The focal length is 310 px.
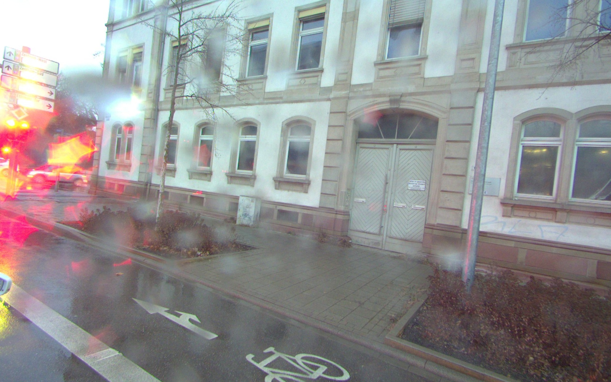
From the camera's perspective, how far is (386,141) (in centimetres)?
967

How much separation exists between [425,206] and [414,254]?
54.0 inches

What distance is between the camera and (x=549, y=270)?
7.10 meters

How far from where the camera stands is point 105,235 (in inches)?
299

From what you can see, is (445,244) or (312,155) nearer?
(445,244)

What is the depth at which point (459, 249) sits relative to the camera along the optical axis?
315 inches

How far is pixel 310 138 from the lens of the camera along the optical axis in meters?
10.8

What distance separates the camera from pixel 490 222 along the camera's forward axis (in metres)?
7.64

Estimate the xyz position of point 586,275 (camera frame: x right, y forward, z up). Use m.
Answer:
(6.00, 6.73, -1.57)

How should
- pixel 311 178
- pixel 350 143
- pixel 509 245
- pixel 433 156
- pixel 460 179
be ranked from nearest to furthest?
1. pixel 509 245
2. pixel 460 179
3. pixel 433 156
4. pixel 350 143
5. pixel 311 178

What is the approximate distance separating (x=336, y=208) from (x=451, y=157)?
11.8ft

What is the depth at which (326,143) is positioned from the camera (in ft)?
33.5

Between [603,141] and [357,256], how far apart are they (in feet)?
19.6

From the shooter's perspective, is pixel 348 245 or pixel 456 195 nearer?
pixel 456 195

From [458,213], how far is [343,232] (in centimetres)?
336

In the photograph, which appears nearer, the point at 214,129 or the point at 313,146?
the point at 313,146

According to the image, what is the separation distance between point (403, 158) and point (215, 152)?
762cm

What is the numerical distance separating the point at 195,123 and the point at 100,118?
7.85 meters

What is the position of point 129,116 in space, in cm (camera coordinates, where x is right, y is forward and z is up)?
(-920, 1625, 416)

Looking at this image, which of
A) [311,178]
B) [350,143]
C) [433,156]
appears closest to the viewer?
[433,156]

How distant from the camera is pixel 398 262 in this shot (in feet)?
25.6

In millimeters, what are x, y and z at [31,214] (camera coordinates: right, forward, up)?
(-7901, 9015, -407)

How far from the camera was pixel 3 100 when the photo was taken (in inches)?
507
